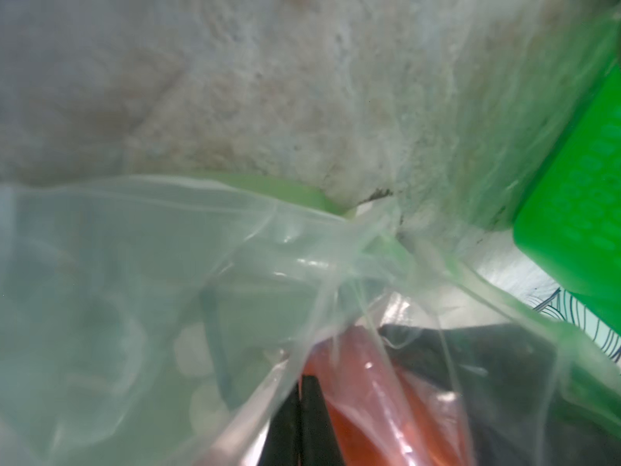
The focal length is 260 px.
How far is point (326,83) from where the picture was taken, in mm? ~63 millimeters
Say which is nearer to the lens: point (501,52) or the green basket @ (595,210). point (501,52)
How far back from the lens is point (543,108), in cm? ~12.5 centimeters
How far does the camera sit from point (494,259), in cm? ~21.4 centimeters
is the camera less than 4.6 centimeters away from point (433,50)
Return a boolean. false
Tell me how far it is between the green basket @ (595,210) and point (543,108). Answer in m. ~0.059 meters
